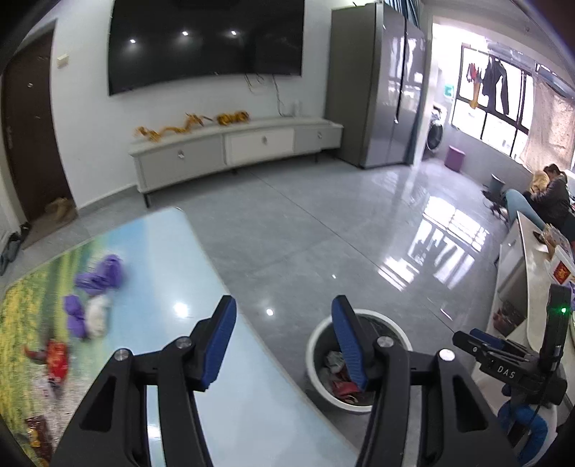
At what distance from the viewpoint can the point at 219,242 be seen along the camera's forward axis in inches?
42.04

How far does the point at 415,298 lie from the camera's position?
33.33 inches

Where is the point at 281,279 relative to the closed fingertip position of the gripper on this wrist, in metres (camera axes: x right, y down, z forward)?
(-0.011, 0.121, 0.778)

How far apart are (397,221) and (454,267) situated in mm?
496

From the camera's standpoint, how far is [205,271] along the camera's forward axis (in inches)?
12.28

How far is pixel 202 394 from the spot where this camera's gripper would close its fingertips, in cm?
15.9

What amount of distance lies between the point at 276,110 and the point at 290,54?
1.848 feet

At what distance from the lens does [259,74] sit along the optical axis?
1432 mm

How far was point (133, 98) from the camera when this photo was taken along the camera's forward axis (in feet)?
3.279

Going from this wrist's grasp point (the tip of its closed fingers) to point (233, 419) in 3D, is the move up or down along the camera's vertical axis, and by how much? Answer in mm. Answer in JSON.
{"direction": "down", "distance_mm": 142}

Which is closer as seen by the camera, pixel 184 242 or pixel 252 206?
pixel 184 242

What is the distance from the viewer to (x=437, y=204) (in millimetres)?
1605

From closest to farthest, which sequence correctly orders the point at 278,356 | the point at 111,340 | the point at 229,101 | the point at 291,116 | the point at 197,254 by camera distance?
the point at 111,340, the point at 197,254, the point at 278,356, the point at 229,101, the point at 291,116

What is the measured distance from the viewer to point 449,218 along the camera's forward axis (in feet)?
4.757

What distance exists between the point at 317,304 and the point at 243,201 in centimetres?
85.3

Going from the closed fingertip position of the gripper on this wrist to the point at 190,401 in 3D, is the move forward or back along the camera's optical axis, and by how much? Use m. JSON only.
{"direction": "back", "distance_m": 0.080}

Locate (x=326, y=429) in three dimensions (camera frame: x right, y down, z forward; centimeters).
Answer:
(4.2, 18.7, 15.8)

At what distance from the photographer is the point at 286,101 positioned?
1.725 m

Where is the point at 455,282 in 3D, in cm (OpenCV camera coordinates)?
(92.7, 22.1, 91.5)

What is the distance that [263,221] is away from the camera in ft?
4.025

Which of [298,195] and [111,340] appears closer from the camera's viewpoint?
[111,340]

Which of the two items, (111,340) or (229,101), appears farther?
(229,101)

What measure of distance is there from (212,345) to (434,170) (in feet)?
11.161

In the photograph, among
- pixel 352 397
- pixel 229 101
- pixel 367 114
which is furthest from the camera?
pixel 367 114

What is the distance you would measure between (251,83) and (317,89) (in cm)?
74.3

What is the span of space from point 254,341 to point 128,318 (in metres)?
0.179

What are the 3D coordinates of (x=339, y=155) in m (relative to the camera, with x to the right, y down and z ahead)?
(0.571, -0.901, 2.111)
